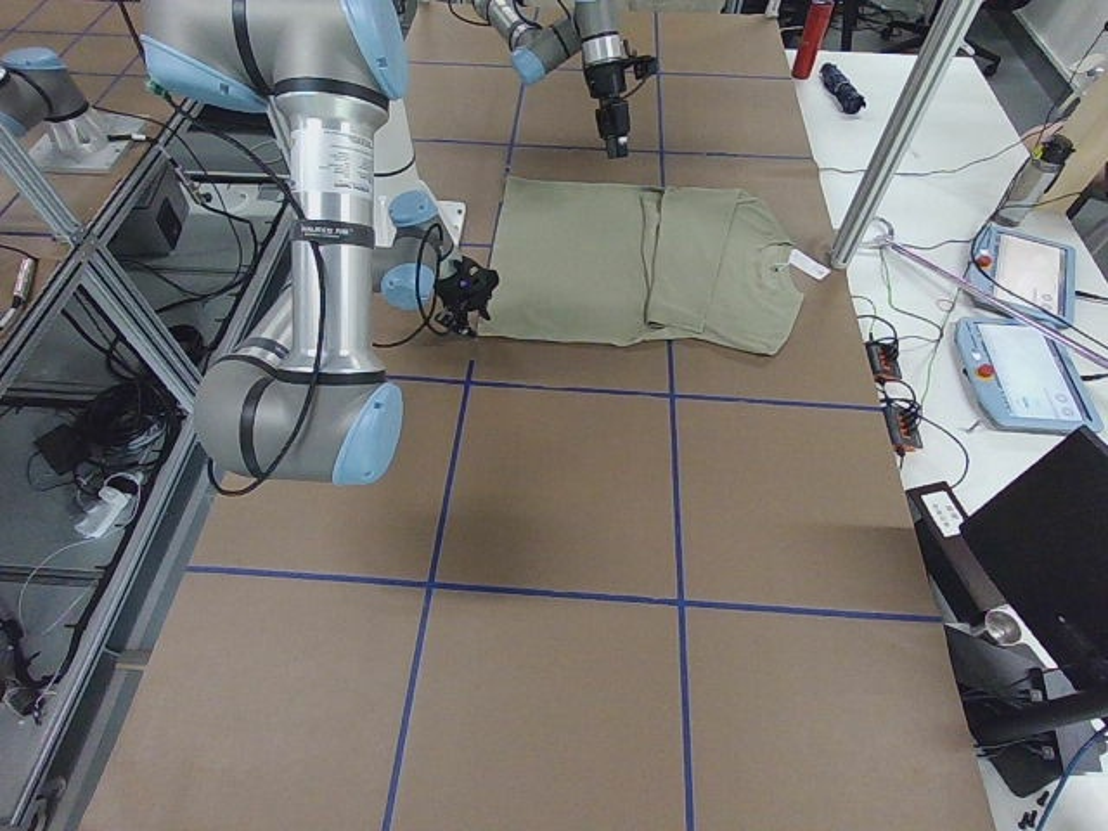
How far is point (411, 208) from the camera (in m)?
1.033
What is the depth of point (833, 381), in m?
1.258
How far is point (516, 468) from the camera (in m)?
1.144
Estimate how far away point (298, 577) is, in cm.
102.9
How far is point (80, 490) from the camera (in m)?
1.895
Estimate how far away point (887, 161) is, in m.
1.210
